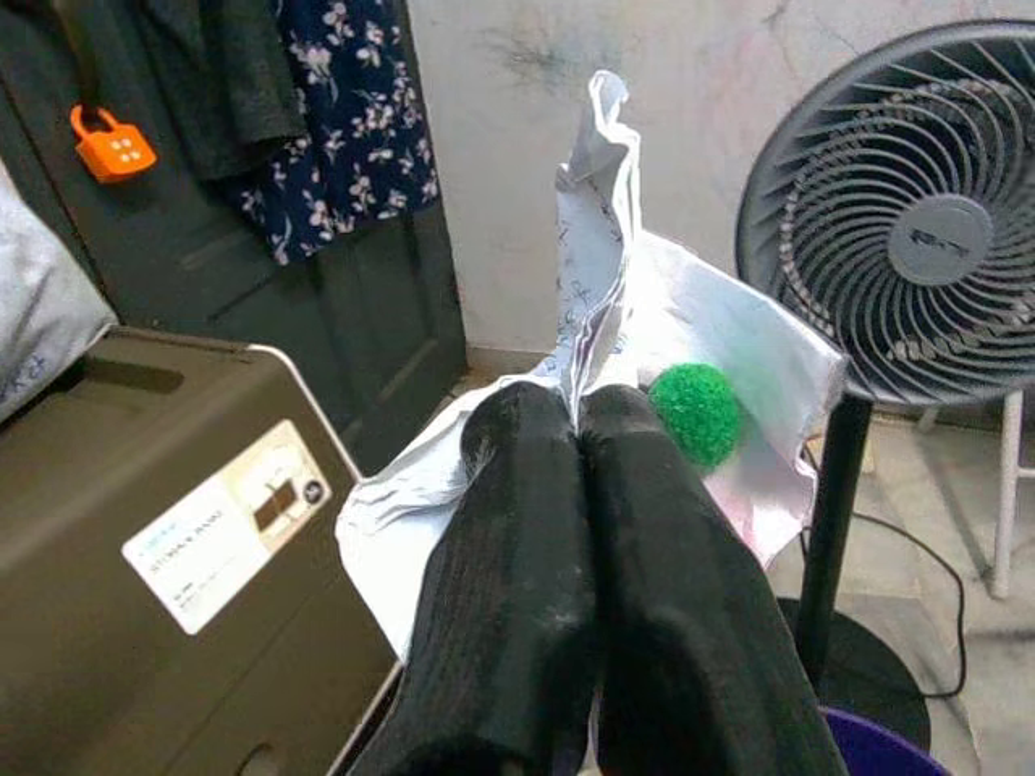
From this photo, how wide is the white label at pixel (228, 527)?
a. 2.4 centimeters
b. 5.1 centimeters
b

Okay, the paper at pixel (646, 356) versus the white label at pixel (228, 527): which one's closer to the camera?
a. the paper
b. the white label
a

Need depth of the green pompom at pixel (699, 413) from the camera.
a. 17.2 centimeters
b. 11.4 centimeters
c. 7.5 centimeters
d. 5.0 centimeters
b

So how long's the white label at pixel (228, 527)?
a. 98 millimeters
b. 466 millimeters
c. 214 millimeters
a

